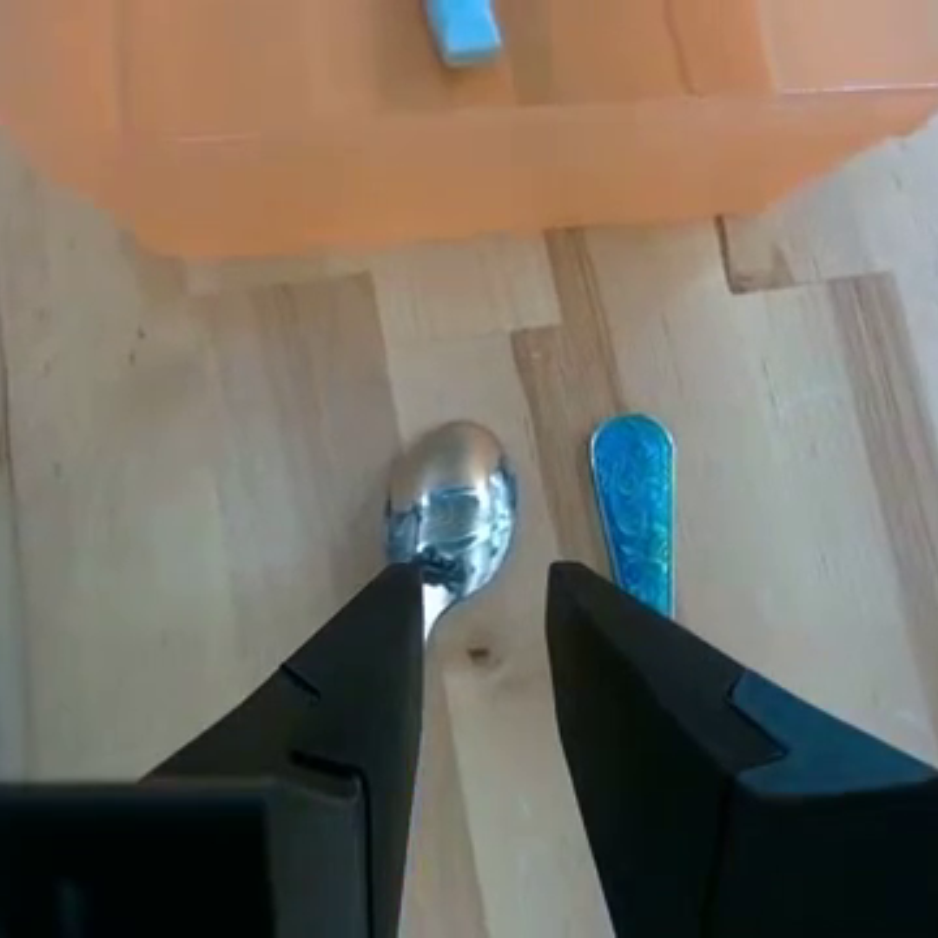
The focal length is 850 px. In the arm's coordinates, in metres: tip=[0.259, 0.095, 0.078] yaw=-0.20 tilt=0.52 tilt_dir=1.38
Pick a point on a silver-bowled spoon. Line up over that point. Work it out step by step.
Silver-bowled spoon: at (454, 493)
Going straight down, the gripper lands at: (472, 603)
Offset right in the picture ≈ -0.004 m
Offset up in the picture ≈ 0.025 m
Picture right, in the arm's axes = (cos(yaw), sin(yaw)) = (cos(-0.20), sin(-0.20)) = (0.980, -0.199)
Picture up, in the arm's axes = (-sin(yaw), cos(yaw)) = (0.199, 0.980)
Move = offset right × picture right + offset up × picture up = -0.004 × (0.980, -0.199) + 0.025 × (0.199, 0.980) = (0.001, 0.025) m
New position = tip + move = (0.259, 0.095) + (0.001, 0.025) = (0.260, 0.120) m
Length of the move = √(0.001² + 0.025²) = 0.025 m
Lined up before moving (within 0.02 m)? 0.025 ≥ 0.02, so no
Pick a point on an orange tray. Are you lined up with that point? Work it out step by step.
Orange tray: at (355, 142)
Going straight down, the gripper lands at: (472, 603)
Offset right in the picture ≈ -0.023 m
Offset up in the picture ≈ 0.077 m
Picture right, in the arm's axes = (cos(yaw), sin(yaw)) = (cos(-0.20), sin(-0.20)) = (0.980, -0.199)
Picture up, in the arm's axes = (-sin(yaw), cos(yaw)) = (0.199, 0.980)
Move = offset right × picture right + offset up × picture up = -0.023 × (0.980, -0.199) + 0.077 × (0.199, 0.980) = (-0.007, 0.080) m
New position = tip + move = (0.259, 0.095) + (-0.007, 0.080) = (0.252, 0.175) m
Length of the move = √((-0.007)² + 0.080²) = 0.080 m
Lined up (within 0.02 m)? 0.080 ≥ 0.02, so no
